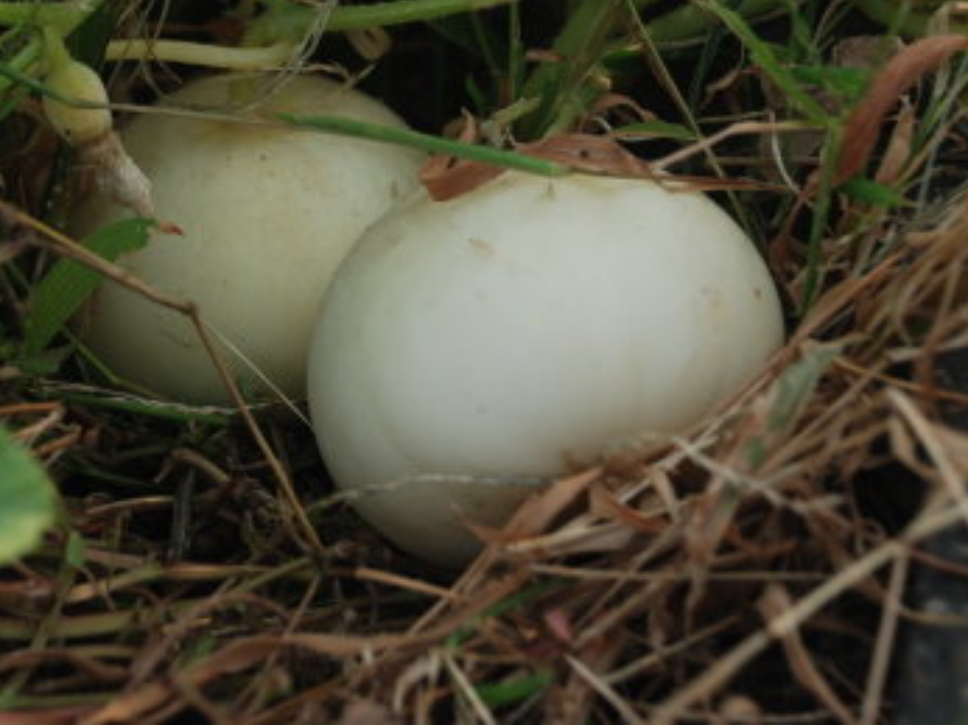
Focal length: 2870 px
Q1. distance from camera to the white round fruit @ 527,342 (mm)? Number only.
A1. 562

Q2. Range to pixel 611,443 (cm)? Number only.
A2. 56.2

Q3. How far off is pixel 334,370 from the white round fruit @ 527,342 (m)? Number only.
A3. 0.045

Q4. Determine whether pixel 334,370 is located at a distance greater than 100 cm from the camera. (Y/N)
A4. N

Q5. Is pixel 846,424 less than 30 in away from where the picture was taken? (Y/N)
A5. Y

